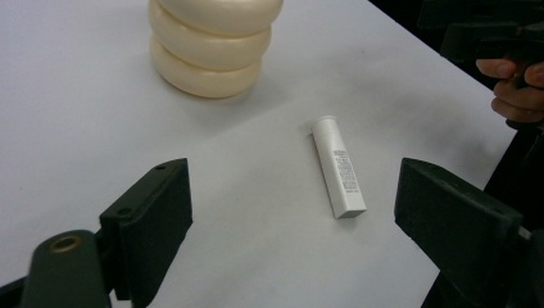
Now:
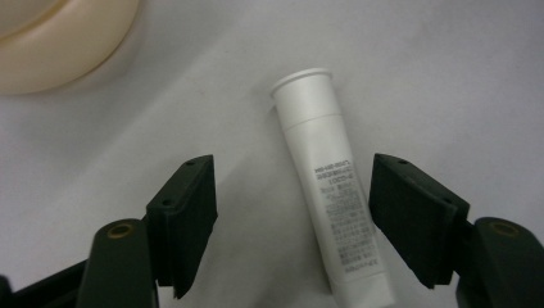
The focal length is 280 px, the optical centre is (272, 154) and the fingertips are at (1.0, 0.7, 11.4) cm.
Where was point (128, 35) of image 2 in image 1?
[242, 90]
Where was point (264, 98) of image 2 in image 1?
[303, 130]
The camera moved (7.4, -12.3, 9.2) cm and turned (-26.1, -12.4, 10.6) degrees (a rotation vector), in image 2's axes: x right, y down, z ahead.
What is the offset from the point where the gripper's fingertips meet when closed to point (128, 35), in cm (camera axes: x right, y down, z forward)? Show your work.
In image 1: (242, 90)
Lens distortion: small
With the camera's turn undone = (242, 90) rotated by (26.1, 12.4, -10.6) degrees = (276, -68)
Parallax in x = 276 − 128 = 148 px
Pixels from centre = 276 − 272 = 4 px
Depth = (focal length × move right − pixels from centre × move ahead) / parallax = (280 × 7.4 − 4 × 9.2) / 148 = (2072 − 36.8) / 148 = 2035.2 / 148 = 13.8 cm
Right of the camera = (x − centre x) × depth / focal length = (128 − 272) × 13.8 / 280 = -7.1 cm
Down from the camera = (y − centre y) × depth / focal length = (35 − 154) × 13.8 / 280 = -5.9 cm
From the fingertips = (right, down, depth) − fingertips = (-7.1, -5.9, 13.8) − (1.0, 0.7, 11.4) = (-8.1, -6.6, 2.4) cm
Would closing now pinch that exact spot? no
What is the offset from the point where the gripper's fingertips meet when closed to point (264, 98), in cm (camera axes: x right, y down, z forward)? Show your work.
In image 1: (303, 130)
Lens distortion: small
With the camera's turn undone = (303, 130) rotated by (26.1, 12.4, -10.6) degrees = (359, -33)
Parallax in y = -33 − 98 = -131 px
Pixels from centre = -33 − 154 = -187 px
Depth = (focal length × move down − pixels from centre × move ahead) / parallax = (280 × (-12.3) − (-187) × 9.2) / (-131) = (-3444 − (-1720.4)) / (-131) = -1723.6 / (-131) = 13.2 cm
Right of the camera = (x − centre x) × depth / focal length = (264 − 272) × 13.2 / 280 = -0.4 cm
Down from the camera = (y − centre y) × depth / focal length = (98 − 154) × 13.2 / 280 = -2.6 cm
From the fingertips = (right, down, depth) − fingertips = (-0.4, -2.6, 13.2) − (1.0, 0.7, 11.4) = (-1.4, -3.3, 1.8) cm
Would closing now pinch that exact spot? no
